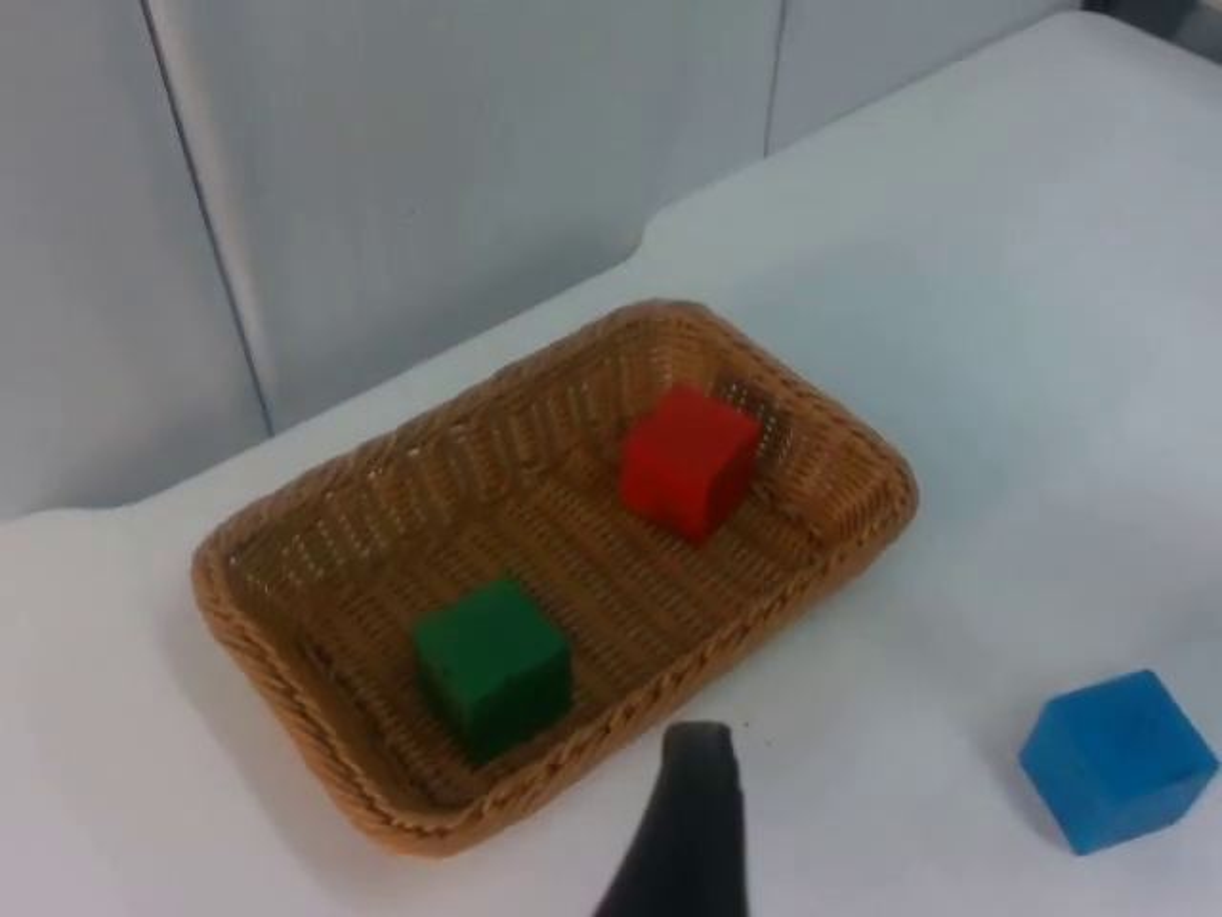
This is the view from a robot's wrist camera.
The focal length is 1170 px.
Work out how far the basket seen at (210, 585) is from the camera's viewpoint. (Unit: inches) Return JSON.
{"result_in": 19.5}
please estimate depth for the red cube seen at (690, 461)
(Unit: inches) Return JSON.
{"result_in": 21.6}
What's the blue cube seen at (1119, 757)'s width in inches? Return JSON.
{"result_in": 2.6}
